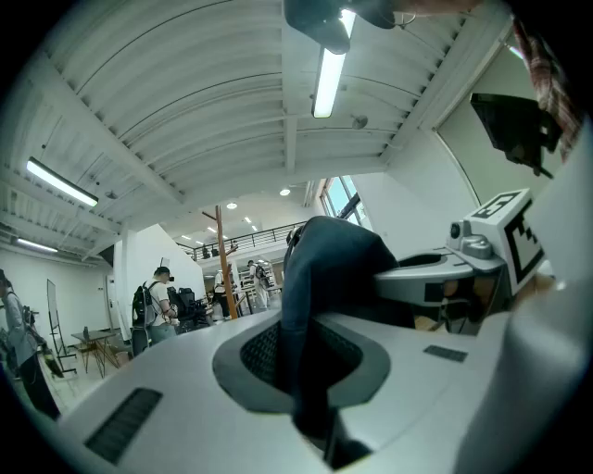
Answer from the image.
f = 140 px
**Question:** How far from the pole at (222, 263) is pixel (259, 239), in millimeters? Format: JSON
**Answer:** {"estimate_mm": 5953}

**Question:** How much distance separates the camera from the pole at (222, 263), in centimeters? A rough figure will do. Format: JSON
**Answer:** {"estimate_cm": 69}

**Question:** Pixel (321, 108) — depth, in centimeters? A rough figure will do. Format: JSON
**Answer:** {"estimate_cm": 102}

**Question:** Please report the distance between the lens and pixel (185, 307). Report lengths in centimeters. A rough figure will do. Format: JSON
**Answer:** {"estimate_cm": 298}

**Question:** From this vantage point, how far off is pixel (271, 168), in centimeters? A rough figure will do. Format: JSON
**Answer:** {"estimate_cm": 212}

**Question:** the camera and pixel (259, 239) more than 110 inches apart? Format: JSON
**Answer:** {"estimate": true}

